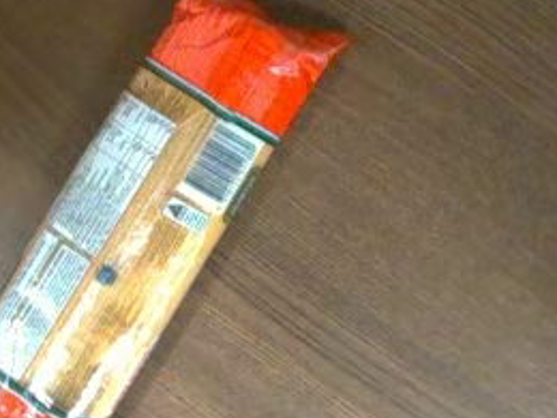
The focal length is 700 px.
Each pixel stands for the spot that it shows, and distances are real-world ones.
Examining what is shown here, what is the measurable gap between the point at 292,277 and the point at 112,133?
12.3 cm

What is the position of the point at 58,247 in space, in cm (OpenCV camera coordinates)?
(-11.4, 2.0, 35.9)

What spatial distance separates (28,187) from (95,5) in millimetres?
110

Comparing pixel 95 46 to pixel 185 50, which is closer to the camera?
pixel 185 50

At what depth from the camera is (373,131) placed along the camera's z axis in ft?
1.239

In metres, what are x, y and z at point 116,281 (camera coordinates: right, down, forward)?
(-0.084, 0.037, 0.359)

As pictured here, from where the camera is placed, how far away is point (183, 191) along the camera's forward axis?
0.355 meters

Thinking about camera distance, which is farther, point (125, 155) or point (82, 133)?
point (82, 133)

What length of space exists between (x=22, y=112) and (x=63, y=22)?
56 millimetres

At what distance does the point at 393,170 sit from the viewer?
37.8 centimetres

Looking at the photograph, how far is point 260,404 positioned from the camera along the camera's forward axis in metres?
0.388

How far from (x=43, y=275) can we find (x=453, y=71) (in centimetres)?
24.2

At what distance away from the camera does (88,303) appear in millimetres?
360

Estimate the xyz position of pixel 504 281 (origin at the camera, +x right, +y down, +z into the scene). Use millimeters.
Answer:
(120, 38, 377)

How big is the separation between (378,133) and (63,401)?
21.8 cm

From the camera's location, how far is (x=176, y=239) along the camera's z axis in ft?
1.178

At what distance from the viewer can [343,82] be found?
37.8 cm

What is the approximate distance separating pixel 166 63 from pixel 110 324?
0.138 m

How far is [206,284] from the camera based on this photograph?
0.387 m

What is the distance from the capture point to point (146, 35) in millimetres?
383
